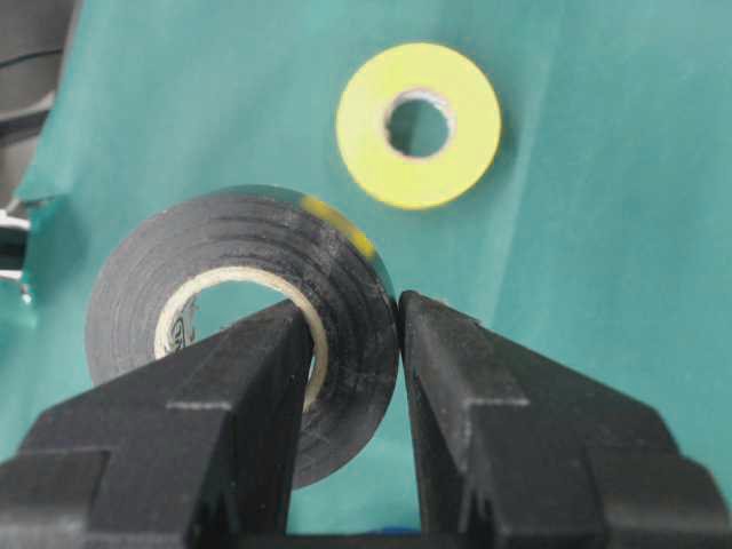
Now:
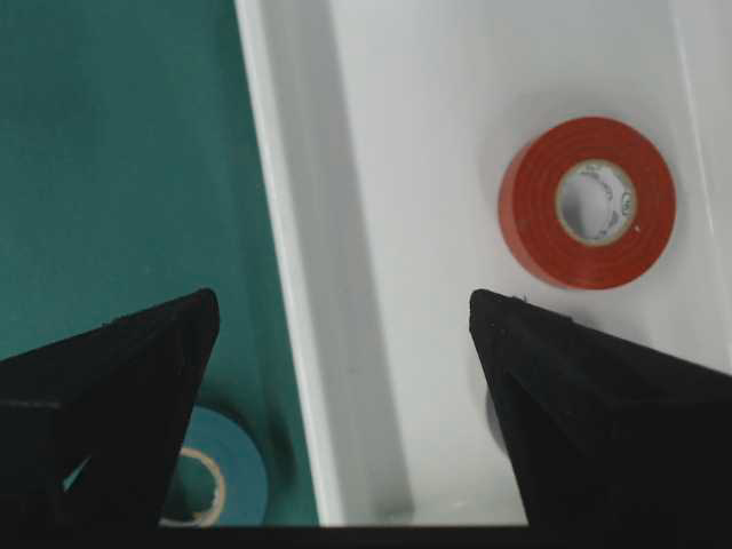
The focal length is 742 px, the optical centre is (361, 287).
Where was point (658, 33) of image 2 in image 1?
out of view
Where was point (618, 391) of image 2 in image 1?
on the gripper
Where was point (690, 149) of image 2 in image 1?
out of view
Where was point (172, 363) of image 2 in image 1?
on the gripper
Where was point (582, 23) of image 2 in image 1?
out of view
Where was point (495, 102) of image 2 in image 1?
out of view
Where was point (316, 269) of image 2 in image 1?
out of view
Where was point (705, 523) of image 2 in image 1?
on the gripper
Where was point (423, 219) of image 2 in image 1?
out of view
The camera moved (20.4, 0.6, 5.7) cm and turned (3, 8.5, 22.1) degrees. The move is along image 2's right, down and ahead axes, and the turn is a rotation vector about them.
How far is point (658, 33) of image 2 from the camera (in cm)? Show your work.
Same point in image 1: out of view, so can't triangulate
Depth ≈ 33.7 cm
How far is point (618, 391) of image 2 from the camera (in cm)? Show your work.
Same point in image 1: it moves with the camera, so can't triangulate
Depth ≈ 9.3 cm
